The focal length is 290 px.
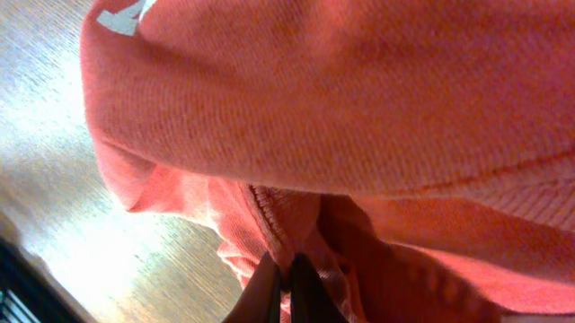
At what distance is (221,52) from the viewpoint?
0.061 meters

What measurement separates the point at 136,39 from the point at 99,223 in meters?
0.189

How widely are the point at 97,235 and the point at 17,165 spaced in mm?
96

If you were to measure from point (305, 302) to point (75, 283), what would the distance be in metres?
0.272

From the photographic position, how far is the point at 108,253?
0.704 feet

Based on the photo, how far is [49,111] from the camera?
0.199 m

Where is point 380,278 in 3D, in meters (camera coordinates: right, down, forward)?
(0.044, 0.054, 0.133)

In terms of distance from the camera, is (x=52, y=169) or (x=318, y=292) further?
(x=52, y=169)

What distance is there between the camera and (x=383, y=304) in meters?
0.134

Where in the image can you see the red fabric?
(360, 117)

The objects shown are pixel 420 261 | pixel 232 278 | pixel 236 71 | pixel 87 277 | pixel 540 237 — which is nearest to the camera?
pixel 236 71

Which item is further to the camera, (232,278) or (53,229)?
(53,229)

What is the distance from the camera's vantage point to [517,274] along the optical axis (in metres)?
0.105

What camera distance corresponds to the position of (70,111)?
0.189 metres

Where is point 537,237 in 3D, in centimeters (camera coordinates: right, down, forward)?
(8.3, 2.5, 9.5)

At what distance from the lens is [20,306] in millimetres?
264

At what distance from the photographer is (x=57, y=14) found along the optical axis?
0.560 feet

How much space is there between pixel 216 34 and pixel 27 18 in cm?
20.1
